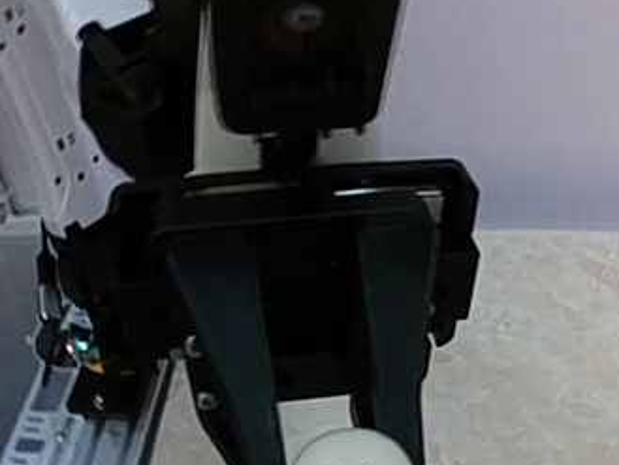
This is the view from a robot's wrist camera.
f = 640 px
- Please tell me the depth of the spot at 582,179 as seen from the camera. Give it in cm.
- The spot at 582,179 has a depth from the camera of 68.2 cm.
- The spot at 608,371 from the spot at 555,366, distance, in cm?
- Measured in 3D, the distance from the spot at 608,371 to the spot at 555,366 is 4.9 cm.
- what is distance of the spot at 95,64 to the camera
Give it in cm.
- The image puts the spot at 95,64 at a depth of 27.8 cm.
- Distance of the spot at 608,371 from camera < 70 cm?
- yes
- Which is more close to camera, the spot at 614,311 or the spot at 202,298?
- Between the spot at 614,311 and the spot at 202,298, the one that comes first in depth is the spot at 202,298.
